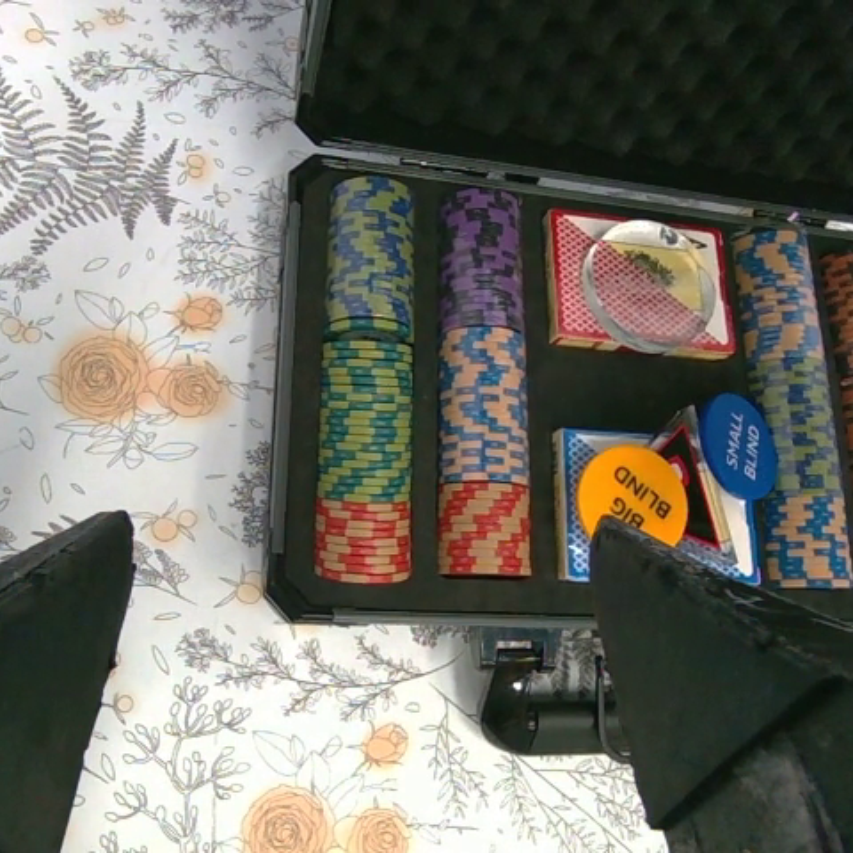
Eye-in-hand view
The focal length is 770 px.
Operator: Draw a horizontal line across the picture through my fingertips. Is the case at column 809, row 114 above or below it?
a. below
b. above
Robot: b.
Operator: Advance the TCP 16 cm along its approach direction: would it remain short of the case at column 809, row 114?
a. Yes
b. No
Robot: a.
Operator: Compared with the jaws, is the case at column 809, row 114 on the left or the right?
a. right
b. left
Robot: a.
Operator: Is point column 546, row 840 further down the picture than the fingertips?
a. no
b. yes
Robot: b.
